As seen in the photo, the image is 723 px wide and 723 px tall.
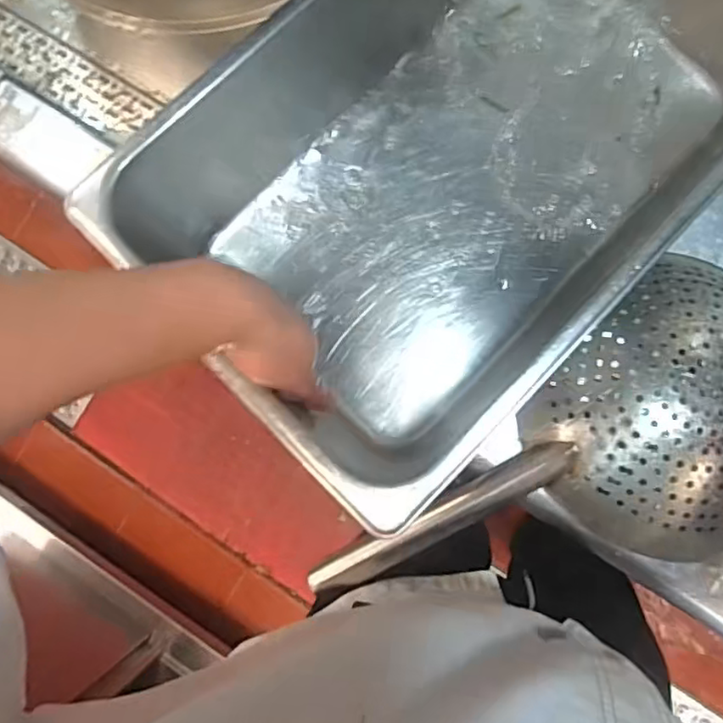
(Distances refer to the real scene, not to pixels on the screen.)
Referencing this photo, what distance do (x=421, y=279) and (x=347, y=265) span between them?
69 mm

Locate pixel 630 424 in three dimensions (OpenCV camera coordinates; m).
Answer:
(0.208, 0.046, 0.464)

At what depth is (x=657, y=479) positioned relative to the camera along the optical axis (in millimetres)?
463

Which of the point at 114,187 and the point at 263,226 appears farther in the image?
the point at 263,226

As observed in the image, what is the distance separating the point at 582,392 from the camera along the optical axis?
484mm

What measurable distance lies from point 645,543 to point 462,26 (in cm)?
49.6

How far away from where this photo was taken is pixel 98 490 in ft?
4.906

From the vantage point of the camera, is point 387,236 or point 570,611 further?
point 570,611

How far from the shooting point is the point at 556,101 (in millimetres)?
551

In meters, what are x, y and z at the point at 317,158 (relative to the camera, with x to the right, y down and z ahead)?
(-0.040, -0.198, 0.578)

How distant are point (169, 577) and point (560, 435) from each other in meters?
1.211

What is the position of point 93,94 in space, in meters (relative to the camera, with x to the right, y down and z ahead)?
(-0.290, -0.296, 0.673)

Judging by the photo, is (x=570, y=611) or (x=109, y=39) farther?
(x=570, y=611)

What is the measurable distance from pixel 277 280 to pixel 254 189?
94mm

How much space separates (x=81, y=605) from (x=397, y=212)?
3.711 feet

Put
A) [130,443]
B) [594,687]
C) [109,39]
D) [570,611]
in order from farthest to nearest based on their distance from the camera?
[130,443]
[570,611]
[109,39]
[594,687]

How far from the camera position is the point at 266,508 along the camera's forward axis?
1.453 m

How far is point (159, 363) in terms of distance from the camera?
35.4 centimetres

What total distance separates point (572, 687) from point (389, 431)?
0.837ft

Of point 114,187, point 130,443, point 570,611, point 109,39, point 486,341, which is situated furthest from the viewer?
point 130,443

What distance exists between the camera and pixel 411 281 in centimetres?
55.5

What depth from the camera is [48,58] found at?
68.4 cm

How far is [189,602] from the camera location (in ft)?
4.788
